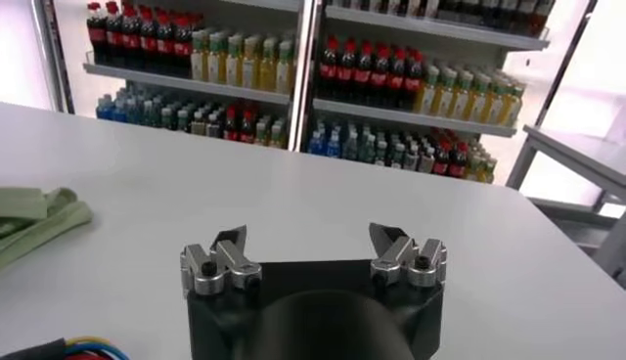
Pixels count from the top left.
Hey, which is nearer the camera, point (524, 325) or point (509, 213)? Return JSON. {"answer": "point (524, 325)"}
how far away is the green cloth from the camera in this shot
Answer in inches. Return JSON. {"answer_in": 13.9}
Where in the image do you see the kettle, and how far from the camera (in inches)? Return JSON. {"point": null, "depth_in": null}
